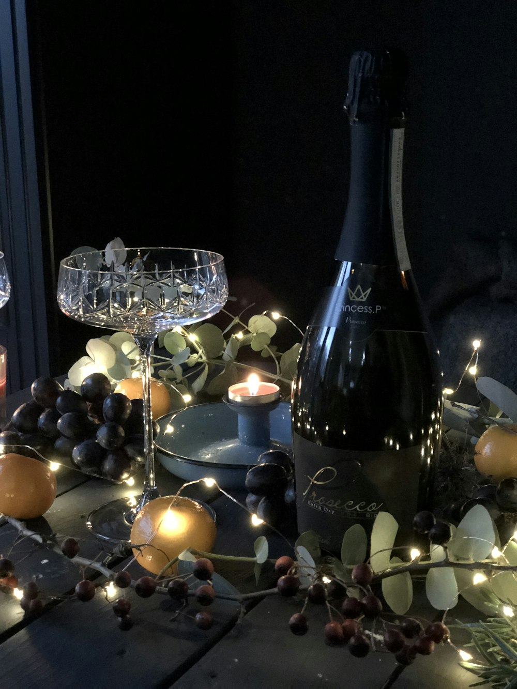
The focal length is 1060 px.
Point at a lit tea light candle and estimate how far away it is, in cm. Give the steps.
Location: (254, 392)
Edge pixels: (228, 392), (279, 391)
Size in the image = √((279 − 228)² + (392 − 391)²) = 51 px
Physical size ≈ 3.6 cm
Distance from the camera = focal length × physical size / size in the image = 1060 × 3.6 / 51 = 74.8 cm
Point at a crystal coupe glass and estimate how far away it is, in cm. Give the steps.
Location: (140, 314)
Edge pixels: (115, 541), (148, 248)
Size in the image = √((148 − 115)² + (541 − 248)²) = 295 px
Physical size ≈ 19.2 cm
Distance from the camera = focal length × physical size / size in the image = 1060 × 19.2 / 295 = 69.0 cm
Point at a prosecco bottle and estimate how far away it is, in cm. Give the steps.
Location: (367, 343)
Edge pixels: (336, 550), (381, 51)
Size in the image = √((381 − 336)² + (550 − 51)²) = 501 px
Physical size ≈ 30.2 cm
Distance from the camera = focal length × physical size / size in the image = 1060 × 30.2 / 501 = 63.9 cm
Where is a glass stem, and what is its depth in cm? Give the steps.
Location: (148, 418)
Edge pixels: (135, 515), (146, 334)
Size in the image = √((146 − 135)² + (515 − 334)²) = 181 px
Physical size ≈ 11.8 cm
Distance from the camera = focal length × physical size / size in the image = 1060 × 11.8 / 181 = 69.1 cm
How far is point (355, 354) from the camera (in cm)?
65.4
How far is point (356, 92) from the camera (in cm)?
57.6
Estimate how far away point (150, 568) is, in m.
0.61
